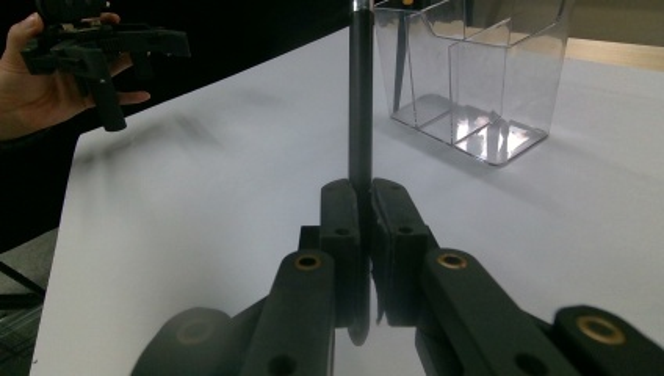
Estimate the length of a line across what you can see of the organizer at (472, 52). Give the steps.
Actual size ≈ 12.7 cm
Edge pixels: (386, 82), (558, 82)
Apparent size = 558 − 386 = 172 px
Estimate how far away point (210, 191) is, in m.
0.30
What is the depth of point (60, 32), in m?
0.32
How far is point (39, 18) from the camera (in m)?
0.32
